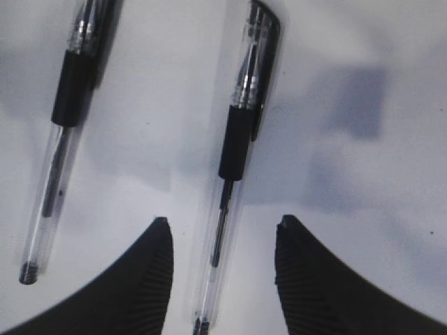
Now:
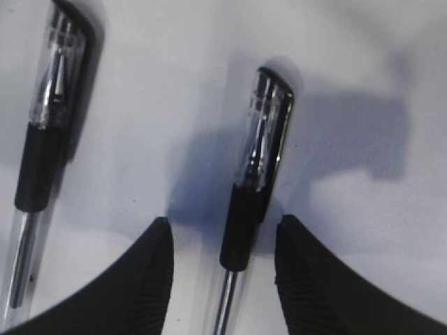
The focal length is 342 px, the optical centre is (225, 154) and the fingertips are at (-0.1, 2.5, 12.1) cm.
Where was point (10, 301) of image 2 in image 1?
[41, 211]
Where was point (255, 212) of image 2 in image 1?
[248, 128]
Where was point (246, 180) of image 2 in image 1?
[241, 100]
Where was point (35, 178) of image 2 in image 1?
[69, 94]
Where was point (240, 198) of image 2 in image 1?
[236, 116]
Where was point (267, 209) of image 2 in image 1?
[259, 130]
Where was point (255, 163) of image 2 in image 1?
[247, 84]
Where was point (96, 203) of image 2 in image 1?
[118, 125]
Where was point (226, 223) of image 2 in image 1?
[224, 140]
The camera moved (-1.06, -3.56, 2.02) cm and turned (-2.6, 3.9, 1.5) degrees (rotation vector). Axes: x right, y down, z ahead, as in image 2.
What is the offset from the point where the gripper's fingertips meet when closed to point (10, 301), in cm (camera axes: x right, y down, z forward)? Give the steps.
In image 1: (41, 211)
Lens distortion: small
With the camera's turn undone = (41, 211) rotated by (2.6, -3.9, -1.5) degrees = (13, 202)
Parallax in y = 202 − 301 = -99 px
Pixels from centre = 202 − 154 = 48 px
Depth = (focal length × move down − pixels from centre × move ahead) / parallax = (342 × (-3.56) − 48 × 2.02) / (-99) = (-1217.52 − 96.96) / (-99) = -1314.48 / (-99) = 13.3 cm
Right of the camera = (x − centre x) × depth / focal length = (10 − 225) × 13.3 / 342 = -8.4 cm
Down from the camera = (y − centre y) × depth / focal length = (301 − 154) × 13.3 / 342 = 5.7 cm
Offset = (right, down, depth) − fingertips = (-8.4, 5.7, 13.3) − (-0.1, 2.5, 12.1) = (-8.3, 3.2, 1.2) cm
Between the fingers? no
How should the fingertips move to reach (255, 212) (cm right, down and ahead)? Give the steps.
In image 1: (248, 128)
Lens distortion: small
With the camera's turn undone = (248, 128) rotated by (2.6, -3.9, -1.5) degrees = (224, 112)
Parallax in y = 112 − 212 = -100 px
Pixels from centre = 112 − 154 = -42 px
Depth = (focal length × move down − pixels from centre × move ahead) / parallax = (342 × (-3.56) − (-42) × 2.02) / (-100) = (-1217.52 − (-84.84)) / (-100) = -1132.68 / (-100) = 11.3 cm
Right of the camera = (x − centre x) × depth / focal length = (255 − 225) × 11.3 / 342 = 1.0 cm
Down from the camera = (y − centre y) × depth / focal length = (212 − 154) × 11.3 / 342 = 1.9 cm
Offset = (right, down, depth) − fingertips = (1.0, 1.9, 11.3) − (-0.1, 2.5, 12.1) = (1.1, -0.6, -0.8) cm
Between the fingers? yes
